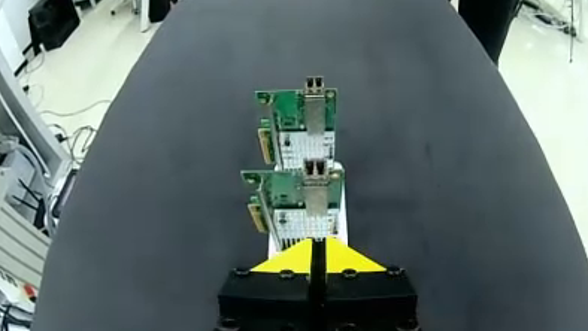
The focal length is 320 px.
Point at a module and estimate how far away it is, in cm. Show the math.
Location: (296, 133)
Edges: (259, 125), (335, 122)
Apparent size = sqrt((335 - 259)^2 + (125 - 122)^2) = 76 px
Physical size ≈ 6.4 cm
Distance = focal length * physical size / apparent size = 320 * 6.4 / 76 = 26.9 cm
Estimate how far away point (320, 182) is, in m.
0.186
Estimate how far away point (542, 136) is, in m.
1.421
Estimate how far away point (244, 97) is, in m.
0.454
